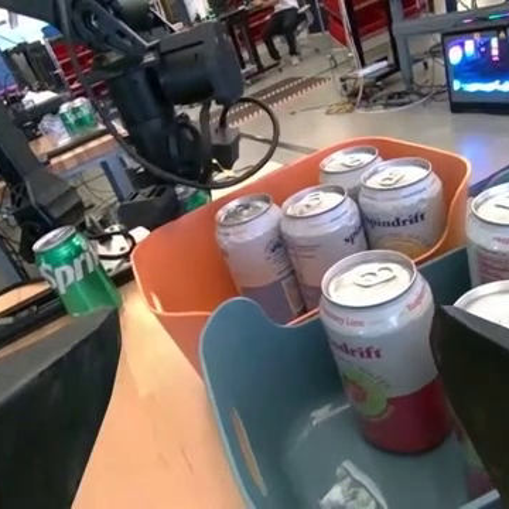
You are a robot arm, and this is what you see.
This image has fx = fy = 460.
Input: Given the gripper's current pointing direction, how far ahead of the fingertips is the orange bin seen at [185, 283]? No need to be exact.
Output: roughly 331 mm
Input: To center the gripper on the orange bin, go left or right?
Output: left
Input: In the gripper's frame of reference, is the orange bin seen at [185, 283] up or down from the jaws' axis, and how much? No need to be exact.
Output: 136 mm down
